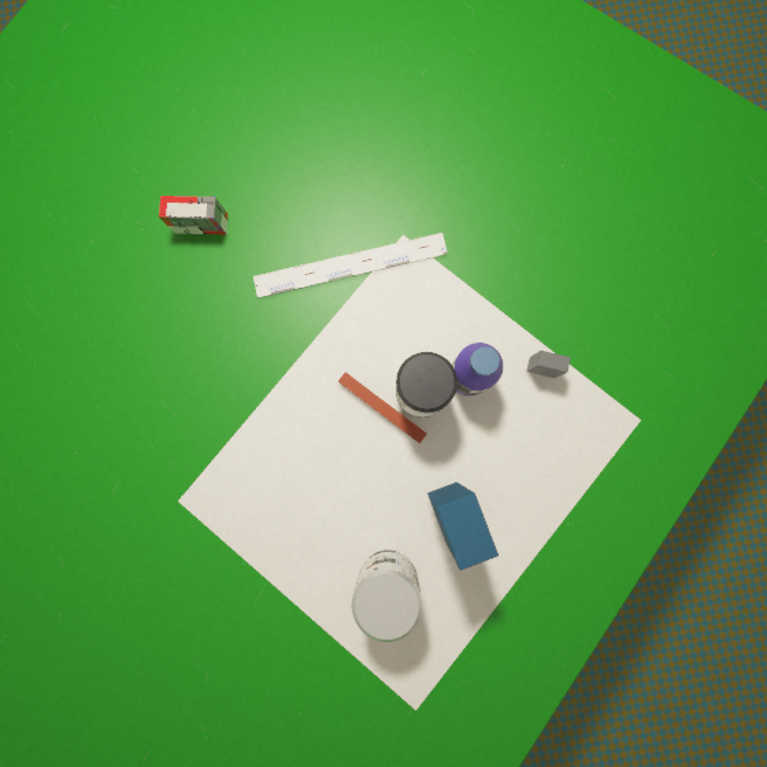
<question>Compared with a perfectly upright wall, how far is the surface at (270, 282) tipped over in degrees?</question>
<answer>Approx. 90 degrees</answer>
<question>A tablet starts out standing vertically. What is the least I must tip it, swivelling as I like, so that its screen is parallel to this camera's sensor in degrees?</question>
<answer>Approx. 83 degrees</answer>
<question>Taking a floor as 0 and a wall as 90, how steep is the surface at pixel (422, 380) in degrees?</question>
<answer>Approx. 0 degrees</answer>
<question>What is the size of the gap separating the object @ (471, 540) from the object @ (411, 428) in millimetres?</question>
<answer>Approx. 61 mm</answer>
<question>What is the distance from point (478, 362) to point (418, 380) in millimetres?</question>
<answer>Approx. 67 mm</answer>
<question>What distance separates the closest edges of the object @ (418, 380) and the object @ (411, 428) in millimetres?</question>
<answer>Approx. 5 mm</answer>
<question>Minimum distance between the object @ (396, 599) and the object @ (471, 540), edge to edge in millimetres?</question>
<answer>Approx. 48 mm</answer>
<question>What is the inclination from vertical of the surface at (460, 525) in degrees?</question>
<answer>Approx. 90 degrees</answer>
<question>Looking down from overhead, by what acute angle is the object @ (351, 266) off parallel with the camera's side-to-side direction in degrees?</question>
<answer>Approx. 13 degrees</answer>
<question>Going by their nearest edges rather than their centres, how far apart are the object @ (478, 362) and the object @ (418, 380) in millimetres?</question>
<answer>Approx. 6 mm</answer>
